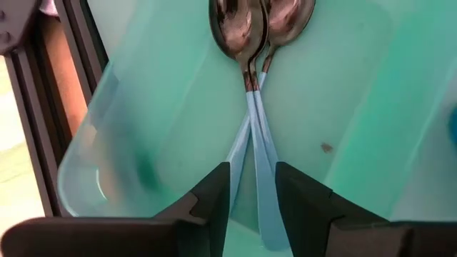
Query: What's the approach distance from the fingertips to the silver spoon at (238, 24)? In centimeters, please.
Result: 7.2
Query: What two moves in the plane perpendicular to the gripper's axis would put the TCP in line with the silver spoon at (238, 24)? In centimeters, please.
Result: left 0.5, up 6.9
